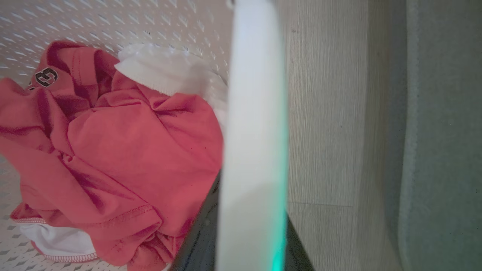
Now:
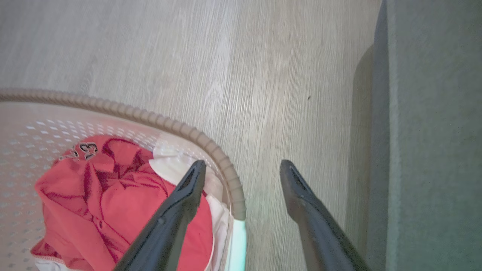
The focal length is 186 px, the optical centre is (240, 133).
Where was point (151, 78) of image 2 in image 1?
out of view
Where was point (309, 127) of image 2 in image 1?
[326, 7]
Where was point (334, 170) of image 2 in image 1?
[352, 46]
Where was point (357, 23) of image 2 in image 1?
out of view
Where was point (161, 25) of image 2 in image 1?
out of view
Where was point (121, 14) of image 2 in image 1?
out of view
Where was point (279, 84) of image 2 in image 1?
out of view
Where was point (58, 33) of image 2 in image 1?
out of view
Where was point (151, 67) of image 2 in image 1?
out of view
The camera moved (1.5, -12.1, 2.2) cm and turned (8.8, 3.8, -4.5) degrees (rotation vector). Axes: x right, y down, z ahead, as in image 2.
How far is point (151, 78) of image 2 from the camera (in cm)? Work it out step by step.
In image 1: out of view, so can't triangulate
Depth by eye ≈ 31.5 cm
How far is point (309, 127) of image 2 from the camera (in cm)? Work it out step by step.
In image 1: (326, 7)
Lens distortion: small
Without the rotation = (326, 7) rotated by (-8.8, -3.8, 4.5) degrees = (313, 53)
Parallax in y = 53 - 127 = -74 px
Pixels from centre = 53 - 133 = -80 px
Depth = (focal length · move down - pixels from centre · move ahead) / parallax = (186 · (-12.1) - (-80) · 2.2) / (-74) = (-2250.6 - (-176)) / (-74) = -2074.6 / (-74) = 28.0 cm
